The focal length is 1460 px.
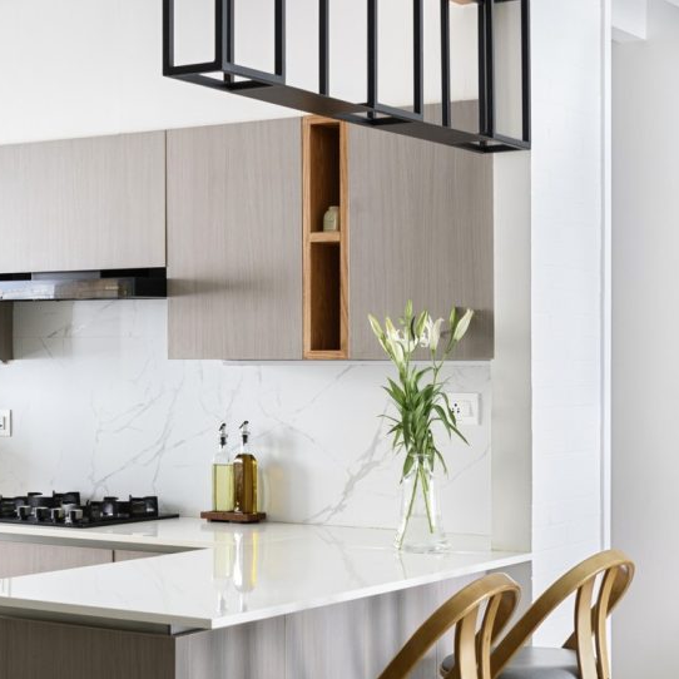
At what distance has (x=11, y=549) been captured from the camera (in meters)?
4.67

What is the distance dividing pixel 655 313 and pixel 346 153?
1.94 m

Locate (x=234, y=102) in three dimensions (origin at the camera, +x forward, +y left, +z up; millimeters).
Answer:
(4707, 338, 763)

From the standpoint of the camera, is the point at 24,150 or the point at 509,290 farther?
the point at 24,150

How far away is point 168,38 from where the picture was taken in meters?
2.68

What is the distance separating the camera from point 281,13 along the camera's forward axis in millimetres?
2811

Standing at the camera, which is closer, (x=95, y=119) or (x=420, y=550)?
(x=420, y=550)

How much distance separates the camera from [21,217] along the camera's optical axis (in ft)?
16.6

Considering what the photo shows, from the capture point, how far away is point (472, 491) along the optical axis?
14.8 feet

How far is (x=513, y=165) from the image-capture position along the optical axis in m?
4.18

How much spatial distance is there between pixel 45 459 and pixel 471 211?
2020 millimetres

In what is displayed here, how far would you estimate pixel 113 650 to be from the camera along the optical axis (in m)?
3.03

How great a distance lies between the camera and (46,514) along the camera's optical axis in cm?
476

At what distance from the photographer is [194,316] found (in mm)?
4703

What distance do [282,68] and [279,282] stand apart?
1.75 meters

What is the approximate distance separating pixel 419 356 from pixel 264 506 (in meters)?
0.83

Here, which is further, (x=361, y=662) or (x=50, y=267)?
(x=50, y=267)

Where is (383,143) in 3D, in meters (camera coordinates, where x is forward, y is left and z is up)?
(4.38, -0.13, 0.58)

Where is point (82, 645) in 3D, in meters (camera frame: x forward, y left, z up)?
(3.07, 0.55, -0.66)

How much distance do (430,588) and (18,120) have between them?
2395 mm

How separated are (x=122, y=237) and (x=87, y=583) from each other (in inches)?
72.6
